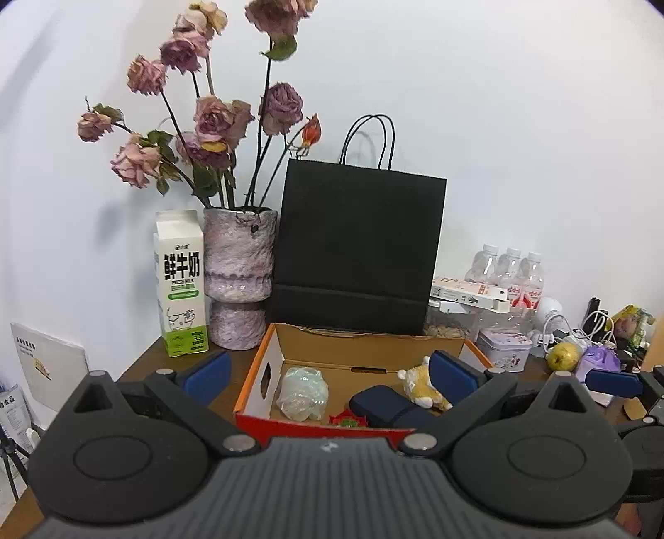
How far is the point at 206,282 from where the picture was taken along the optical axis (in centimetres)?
47.3

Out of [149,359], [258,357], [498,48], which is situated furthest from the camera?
[498,48]

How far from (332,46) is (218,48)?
23.3cm

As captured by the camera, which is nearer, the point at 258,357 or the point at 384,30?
the point at 258,357

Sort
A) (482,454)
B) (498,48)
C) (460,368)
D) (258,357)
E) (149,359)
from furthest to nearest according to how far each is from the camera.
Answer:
(498,48)
(149,359)
(258,357)
(460,368)
(482,454)

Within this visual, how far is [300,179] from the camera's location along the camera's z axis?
1.500 ft

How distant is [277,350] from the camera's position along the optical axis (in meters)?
0.46

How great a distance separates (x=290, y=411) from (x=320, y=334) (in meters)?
0.16

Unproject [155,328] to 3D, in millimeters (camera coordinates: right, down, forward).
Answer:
(-401, 119, 622)

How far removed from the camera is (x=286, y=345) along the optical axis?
48.5cm

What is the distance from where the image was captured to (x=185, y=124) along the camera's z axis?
1.703 ft

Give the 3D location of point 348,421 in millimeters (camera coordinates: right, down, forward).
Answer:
(22, 177, 351)

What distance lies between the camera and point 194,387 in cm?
10.3

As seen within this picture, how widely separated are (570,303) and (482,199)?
39.2 cm

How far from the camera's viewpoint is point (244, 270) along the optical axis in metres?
0.47

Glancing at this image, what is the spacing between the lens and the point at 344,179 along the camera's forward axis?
45.7cm

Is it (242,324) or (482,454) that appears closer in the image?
(482,454)

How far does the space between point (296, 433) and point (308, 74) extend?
1.920ft

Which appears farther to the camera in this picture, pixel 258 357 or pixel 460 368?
pixel 258 357

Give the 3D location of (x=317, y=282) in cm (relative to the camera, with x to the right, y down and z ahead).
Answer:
(-2.1, 1.0, 49.0)

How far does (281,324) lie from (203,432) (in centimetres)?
42.0

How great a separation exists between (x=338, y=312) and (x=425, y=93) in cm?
45.3

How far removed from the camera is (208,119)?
0.33 m
